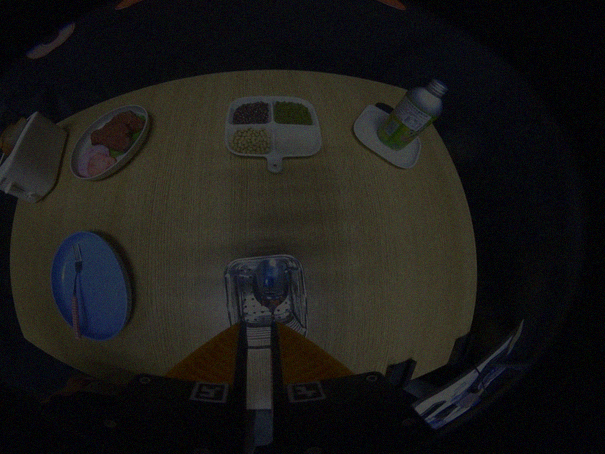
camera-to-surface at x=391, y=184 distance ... 34 cm
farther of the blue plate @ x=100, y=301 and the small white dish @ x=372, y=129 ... The small white dish
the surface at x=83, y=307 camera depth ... 21 cm
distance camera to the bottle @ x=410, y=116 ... 26 cm
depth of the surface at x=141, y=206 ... 28 cm
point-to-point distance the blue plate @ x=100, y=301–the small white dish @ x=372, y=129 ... 58 cm
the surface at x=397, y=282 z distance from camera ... 30 cm
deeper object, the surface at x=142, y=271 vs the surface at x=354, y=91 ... The surface at x=354, y=91
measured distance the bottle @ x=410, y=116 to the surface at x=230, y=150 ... 28 cm
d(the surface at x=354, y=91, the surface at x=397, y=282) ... 44 cm
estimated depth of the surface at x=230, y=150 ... 30 cm
